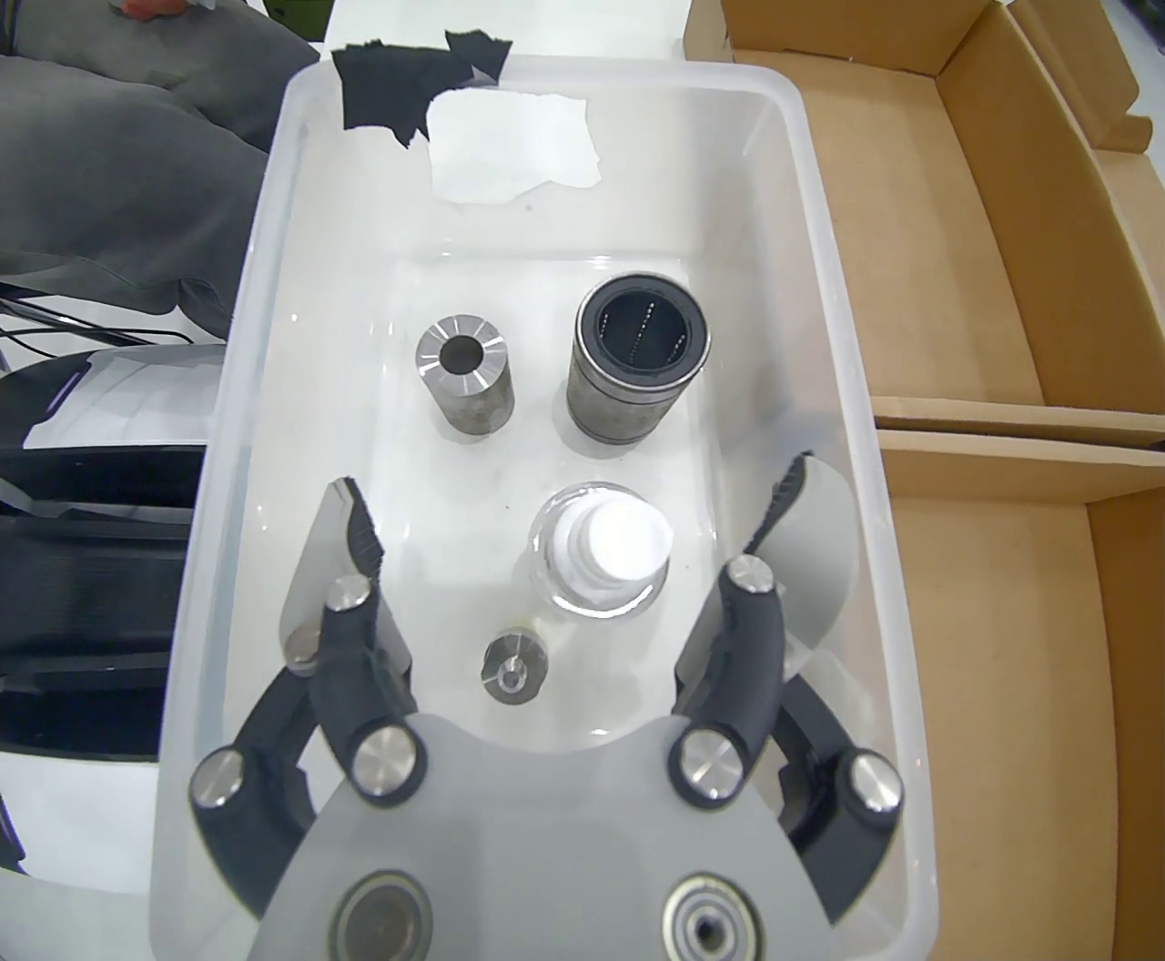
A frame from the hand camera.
How wide is the white paper label from the gripper's point of view, in mm? Answer in a sentence.
It measures about 45 mm.

Tell me the actual length of the white paper label. Measure in mm. Answer in a sentence.
It's about 72 mm long.

